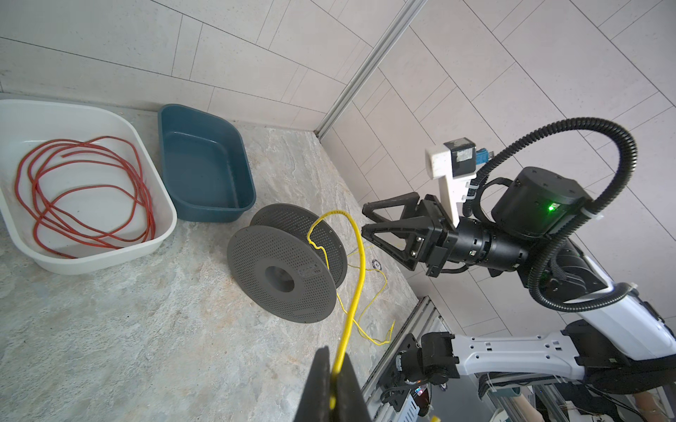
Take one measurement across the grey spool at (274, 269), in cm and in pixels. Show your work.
Physical size ≈ 19.5 cm
Endpoints: (229, 241), (334, 306)
Size in the image = √((334 - 229)² + (306 - 241)²) = 123 px
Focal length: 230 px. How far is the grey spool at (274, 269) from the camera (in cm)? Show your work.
Distance = focal length × physical size / size in the image = 230 × 19.5 / 123 = 36.5 cm
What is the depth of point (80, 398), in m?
0.269
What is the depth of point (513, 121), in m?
0.627
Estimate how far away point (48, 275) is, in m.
0.303
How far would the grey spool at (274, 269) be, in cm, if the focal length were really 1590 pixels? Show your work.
Distance = focal length × physical size / size in the image = 1590 × 19.5 / 123 = 252.1 cm
